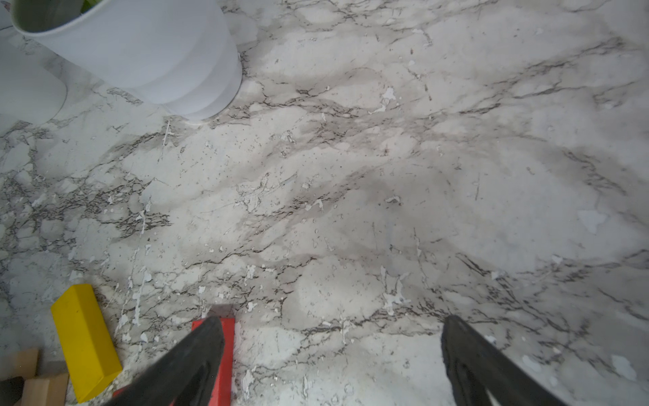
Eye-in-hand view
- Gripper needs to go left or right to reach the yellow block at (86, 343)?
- Left.
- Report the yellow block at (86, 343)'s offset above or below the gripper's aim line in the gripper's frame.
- 10.1 centimetres down.
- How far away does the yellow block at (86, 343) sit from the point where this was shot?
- ~19.5 centimetres.
